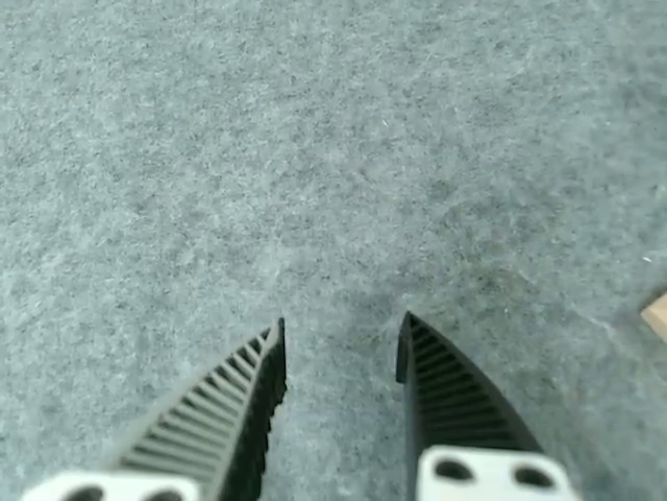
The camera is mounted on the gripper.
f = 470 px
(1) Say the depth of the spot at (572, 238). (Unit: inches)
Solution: Approximately 6in.
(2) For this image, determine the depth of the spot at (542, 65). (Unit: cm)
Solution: Approximately 19cm.
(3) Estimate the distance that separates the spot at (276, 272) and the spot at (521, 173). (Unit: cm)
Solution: Roughly 9cm in a straight line.
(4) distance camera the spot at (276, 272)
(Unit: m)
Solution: Approximately 0.17m.
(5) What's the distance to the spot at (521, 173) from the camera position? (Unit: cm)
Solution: The spot at (521, 173) sits about 17cm away.
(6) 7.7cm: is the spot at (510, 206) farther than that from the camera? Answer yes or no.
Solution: Yes
